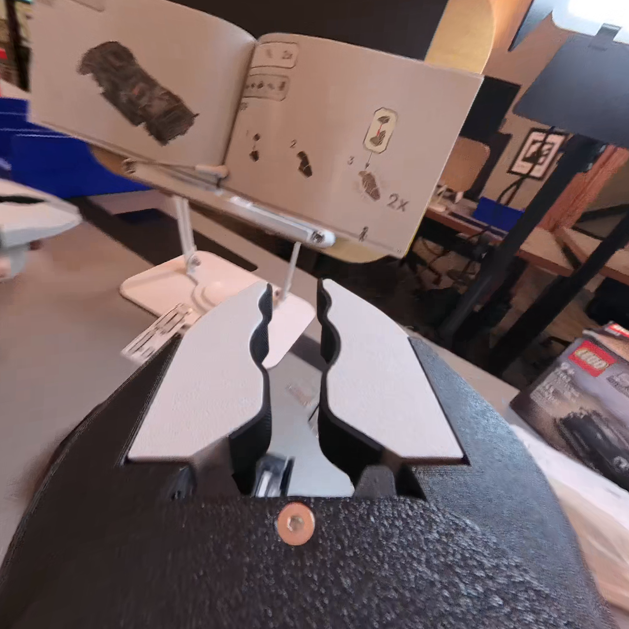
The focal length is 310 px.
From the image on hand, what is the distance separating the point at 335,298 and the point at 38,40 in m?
0.359

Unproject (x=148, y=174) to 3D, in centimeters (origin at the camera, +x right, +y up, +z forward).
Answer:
(-15.6, 13.1, 28.0)

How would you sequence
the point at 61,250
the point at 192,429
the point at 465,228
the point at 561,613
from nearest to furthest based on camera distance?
the point at 561,613
the point at 192,429
the point at 61,250
the point at 465,228

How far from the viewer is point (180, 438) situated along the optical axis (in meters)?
0.066

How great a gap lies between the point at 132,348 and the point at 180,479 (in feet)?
0.991

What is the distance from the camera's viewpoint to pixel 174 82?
0.829ft

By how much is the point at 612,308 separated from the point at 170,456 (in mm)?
2105

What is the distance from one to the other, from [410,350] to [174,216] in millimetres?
606

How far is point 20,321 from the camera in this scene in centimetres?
29.6

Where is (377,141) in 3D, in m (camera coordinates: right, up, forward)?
(0.044, 0.125, 0.225)

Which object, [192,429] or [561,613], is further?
[192,429]

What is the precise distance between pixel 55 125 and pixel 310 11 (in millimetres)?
248

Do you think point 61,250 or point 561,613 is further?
point 61,250

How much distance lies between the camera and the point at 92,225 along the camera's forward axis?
1.535 ft

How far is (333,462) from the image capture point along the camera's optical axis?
0.256ft

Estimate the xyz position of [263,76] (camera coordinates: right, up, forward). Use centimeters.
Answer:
(-4.2, 19.1, 24.2)

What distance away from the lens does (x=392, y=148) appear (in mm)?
225

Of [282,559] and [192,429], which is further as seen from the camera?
[192,429]

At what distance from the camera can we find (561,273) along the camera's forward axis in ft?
4.254

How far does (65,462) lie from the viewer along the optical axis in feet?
0.197

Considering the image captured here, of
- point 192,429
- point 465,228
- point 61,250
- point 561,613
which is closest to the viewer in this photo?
point 561,613

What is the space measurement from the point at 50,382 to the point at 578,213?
2708 millimetres

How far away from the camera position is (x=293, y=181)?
0.796ft
